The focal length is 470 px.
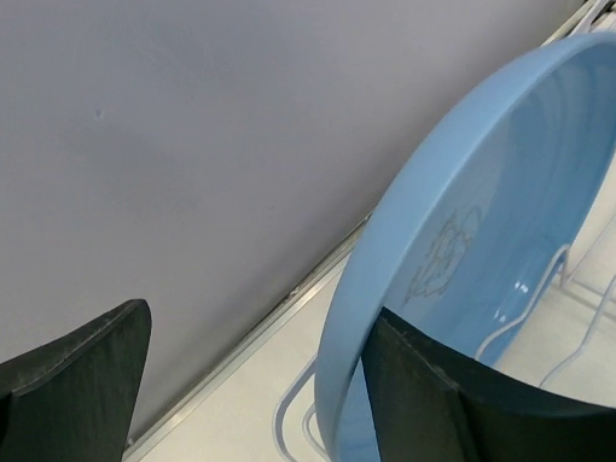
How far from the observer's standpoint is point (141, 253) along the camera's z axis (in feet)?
0.928

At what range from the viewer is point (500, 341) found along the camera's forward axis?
27.5cm

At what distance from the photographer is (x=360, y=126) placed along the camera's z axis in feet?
1.181

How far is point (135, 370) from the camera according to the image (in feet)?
0.433

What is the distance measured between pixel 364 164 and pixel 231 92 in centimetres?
15.9

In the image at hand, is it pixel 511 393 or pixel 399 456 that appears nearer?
pixel 511 393

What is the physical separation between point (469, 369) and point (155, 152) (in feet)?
0.672

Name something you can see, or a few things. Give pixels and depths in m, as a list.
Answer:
- standing light blue plate [483, 250]: 0.233 m

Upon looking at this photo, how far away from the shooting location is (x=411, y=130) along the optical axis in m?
0.412

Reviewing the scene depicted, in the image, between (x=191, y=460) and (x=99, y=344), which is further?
(x=191, y=460)

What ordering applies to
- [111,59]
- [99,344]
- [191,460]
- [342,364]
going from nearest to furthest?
[99,344] → [342,364] → [111,59] → [191,460]

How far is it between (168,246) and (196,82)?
0.347 feet

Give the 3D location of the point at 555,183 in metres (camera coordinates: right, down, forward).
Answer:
(0.118, -0.022, 0.236)

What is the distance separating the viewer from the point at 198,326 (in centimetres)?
36.6

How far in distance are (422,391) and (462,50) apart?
1.196ft

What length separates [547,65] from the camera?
13.6cm

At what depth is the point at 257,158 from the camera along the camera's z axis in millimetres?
306

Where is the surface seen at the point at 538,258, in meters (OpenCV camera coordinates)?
(0.123, 0.015, 0.262)
